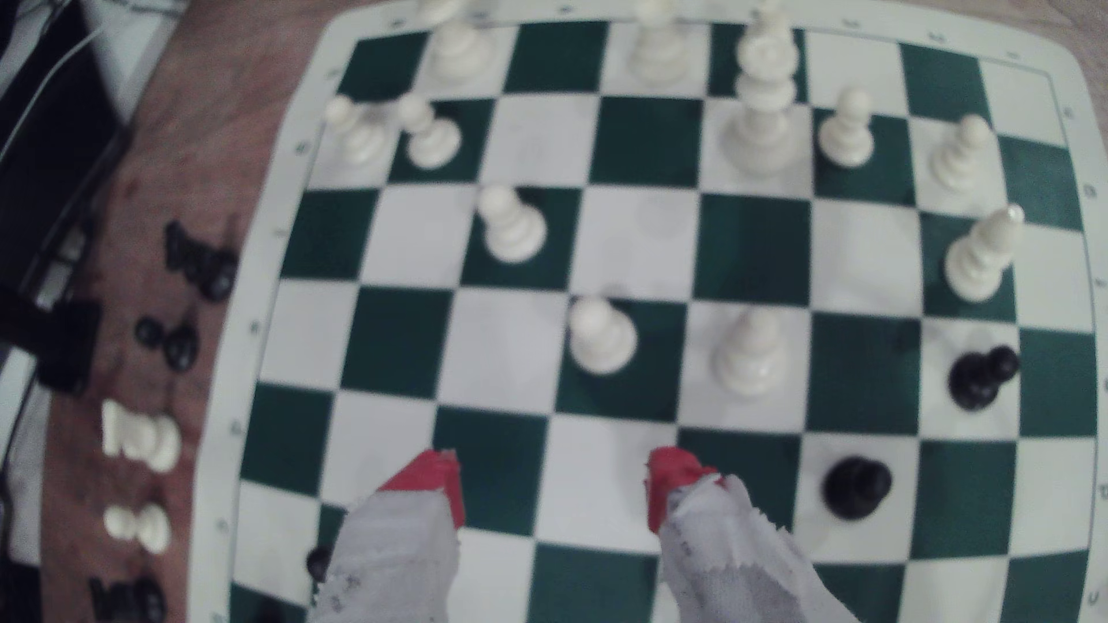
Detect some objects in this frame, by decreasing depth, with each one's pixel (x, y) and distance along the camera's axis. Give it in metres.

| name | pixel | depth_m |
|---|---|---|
| white chess knight | [360, 138] | 0.247 |
| white chess knight | [460, 51] | 0.246 |
| white chess pawn | [433, 142] | 0.240 |
| black chess pawn | [180, 346] | 0.240 |
| white chess pawn | [659, 56] | 0.231 |
| green white chessboard | [549, 267] | 0.227 |
| white chess knight | [156, 441] | 0.225 |
| black chess pawn | [148, 331] | 0.223 |
| white chess pawn | [516, 231] | 0.220 |
| white chess knight | [151, 527] | 0.217 |
| white chess knight | [759, 141] | 0.213 |
| white chess pawn | [845, 138] | 0.210 |
| white chess pawn | [954, 164] | 0.200 |
| white chess pawn | [603, 339] | 0.196 |
| white chess pawn | [974, 263] | 0.184 |
| black chess pawn | [318, 560] | 0.180 |
| white chess pawn | [750, 360] | 0.179 |
| black chess pawn | [975, 380] | 0.174 |
| black chess pawn | [856, 486] | 0.166 |

